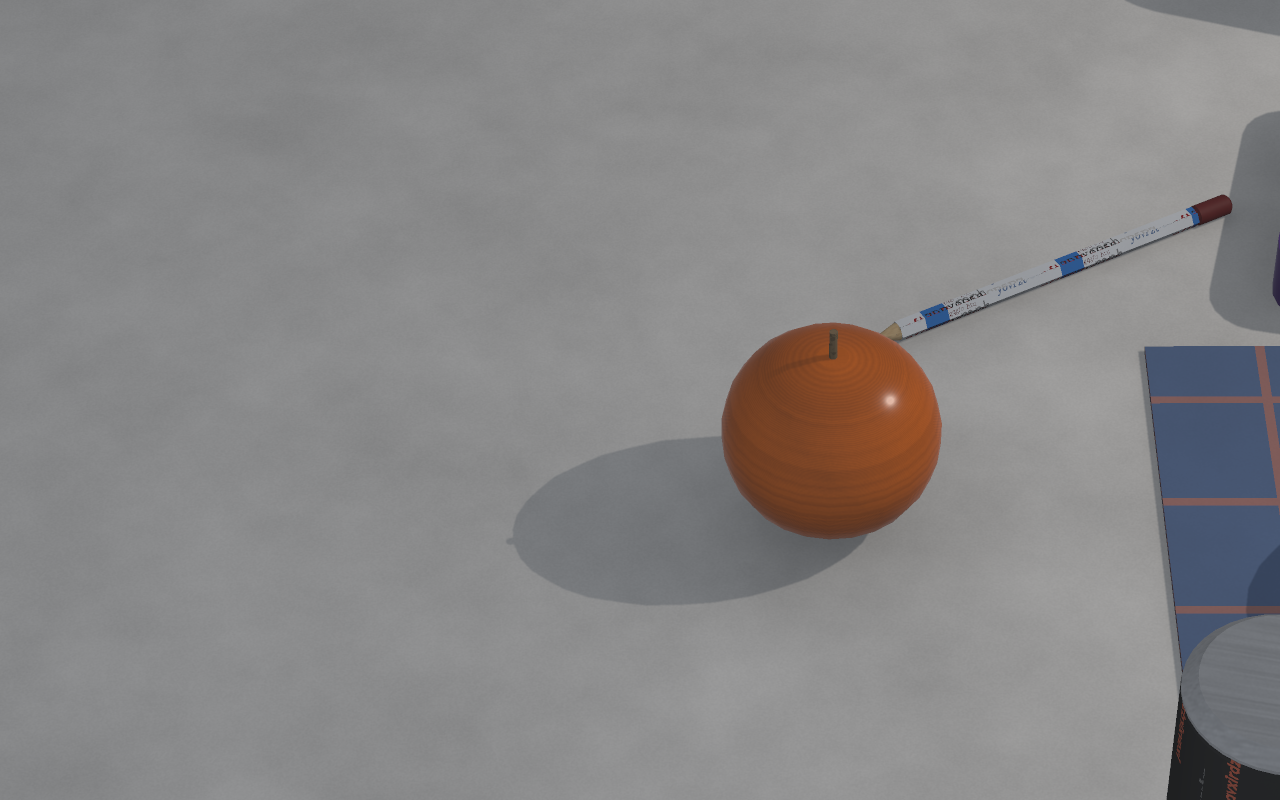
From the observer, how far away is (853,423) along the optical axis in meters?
1.107

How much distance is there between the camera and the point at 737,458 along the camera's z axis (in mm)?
1124

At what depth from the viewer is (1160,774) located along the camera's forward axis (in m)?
1.078

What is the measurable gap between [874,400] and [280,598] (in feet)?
0.625

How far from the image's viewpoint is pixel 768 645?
3.666 ft

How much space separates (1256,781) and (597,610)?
273 millimetres

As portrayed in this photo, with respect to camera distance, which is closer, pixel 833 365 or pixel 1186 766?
pixel 1186 766

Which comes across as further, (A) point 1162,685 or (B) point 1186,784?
(A) point 1162,685

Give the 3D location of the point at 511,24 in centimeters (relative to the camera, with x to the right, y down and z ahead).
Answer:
(-4.6, -13.4, 133.7)

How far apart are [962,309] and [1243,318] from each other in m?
0.092

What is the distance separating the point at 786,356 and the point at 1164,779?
0.169 meters

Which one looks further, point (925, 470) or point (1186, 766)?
point (925, 470)

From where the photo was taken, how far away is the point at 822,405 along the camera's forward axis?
110.8 centimetres

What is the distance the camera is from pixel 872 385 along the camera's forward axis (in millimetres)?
1112

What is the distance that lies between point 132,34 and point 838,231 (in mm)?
273

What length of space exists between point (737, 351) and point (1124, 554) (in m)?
0.149

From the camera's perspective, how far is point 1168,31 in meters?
1.328

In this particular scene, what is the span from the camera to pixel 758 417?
1.115 m

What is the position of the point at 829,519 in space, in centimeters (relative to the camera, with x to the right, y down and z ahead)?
(5.7, 3.6, 111.8)

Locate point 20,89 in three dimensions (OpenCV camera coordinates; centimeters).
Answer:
(-21.8, -10.9, 131.6)

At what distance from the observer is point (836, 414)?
1107 millimetres
